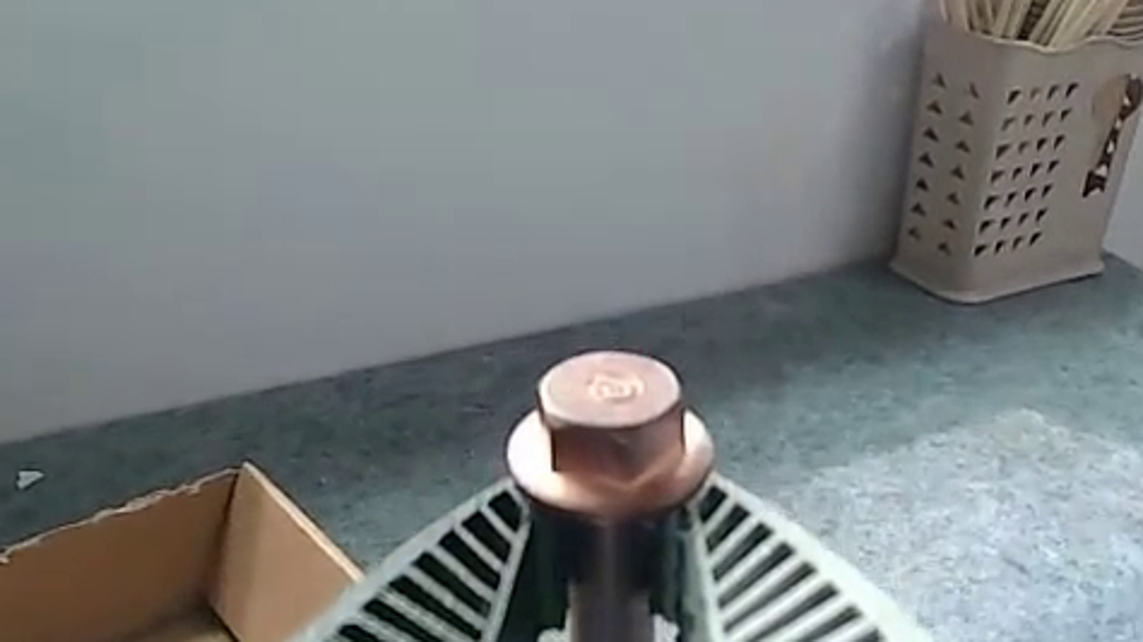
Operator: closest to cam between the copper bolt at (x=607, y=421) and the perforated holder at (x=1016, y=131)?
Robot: The copper bolt
